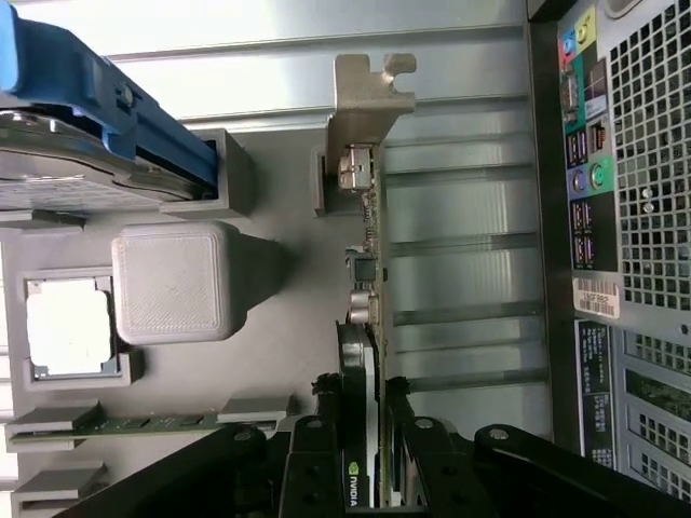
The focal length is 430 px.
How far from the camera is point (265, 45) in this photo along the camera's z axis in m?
0.241

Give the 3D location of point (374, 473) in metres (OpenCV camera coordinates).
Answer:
(0.010, 0.068, 0.138)

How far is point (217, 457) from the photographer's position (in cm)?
9.2

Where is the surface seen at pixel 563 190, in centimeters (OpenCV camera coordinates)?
(11.7, -3.9, 22.5)

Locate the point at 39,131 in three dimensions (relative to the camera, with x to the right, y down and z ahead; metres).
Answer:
(-0.069, -0.030, 0.095)

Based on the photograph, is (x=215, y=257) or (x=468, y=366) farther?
(x=468, y=366)

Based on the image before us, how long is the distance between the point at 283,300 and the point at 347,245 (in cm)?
4.7

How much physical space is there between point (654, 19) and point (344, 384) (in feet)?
0.584

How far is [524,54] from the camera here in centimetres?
23.9

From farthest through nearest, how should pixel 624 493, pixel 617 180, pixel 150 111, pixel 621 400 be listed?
1. pixel 621 400
2. pixel 617 180
3. pixel 150 111
4. pixel 624 493

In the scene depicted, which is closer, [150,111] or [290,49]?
[150,111]

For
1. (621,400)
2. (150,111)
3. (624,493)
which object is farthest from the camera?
(621,400)

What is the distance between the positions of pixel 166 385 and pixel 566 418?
0.733ft

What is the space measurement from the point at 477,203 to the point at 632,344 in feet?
0.355

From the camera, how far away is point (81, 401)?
23.8 centimetres

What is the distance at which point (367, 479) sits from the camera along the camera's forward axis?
138 mm

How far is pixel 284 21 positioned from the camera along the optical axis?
9.45 inches

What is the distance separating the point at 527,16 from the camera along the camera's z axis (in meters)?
0.225

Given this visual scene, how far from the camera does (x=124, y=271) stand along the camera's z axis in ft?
0.321

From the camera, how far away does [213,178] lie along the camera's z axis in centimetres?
19.3

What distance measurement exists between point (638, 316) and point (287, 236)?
6.80 inches

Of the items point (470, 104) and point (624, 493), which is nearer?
point (624, 493)
